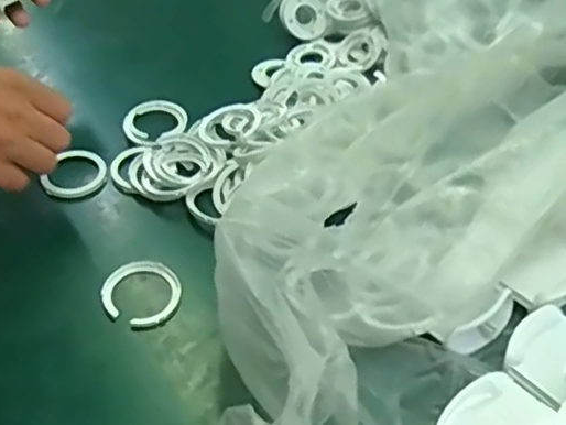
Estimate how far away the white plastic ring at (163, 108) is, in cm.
59.3
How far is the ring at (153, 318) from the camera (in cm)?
46.8
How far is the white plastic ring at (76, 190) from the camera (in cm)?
55.6
